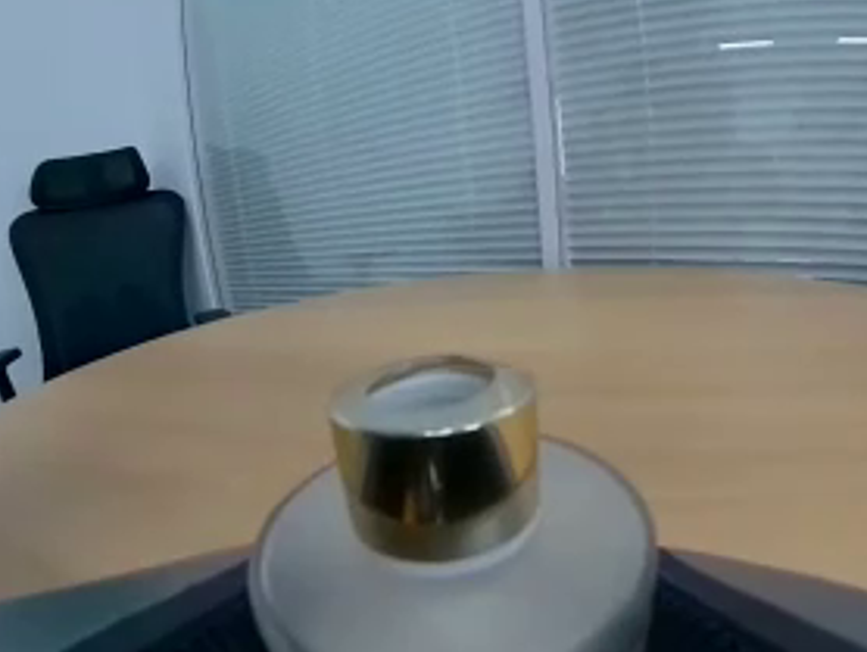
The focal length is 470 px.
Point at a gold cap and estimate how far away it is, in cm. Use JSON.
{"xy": [438, 447], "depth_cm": 6.0}
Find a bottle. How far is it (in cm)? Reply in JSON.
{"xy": [453, 600], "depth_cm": 6.2}
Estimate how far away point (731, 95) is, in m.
0.612
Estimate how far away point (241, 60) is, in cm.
110.4
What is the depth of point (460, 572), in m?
0.064
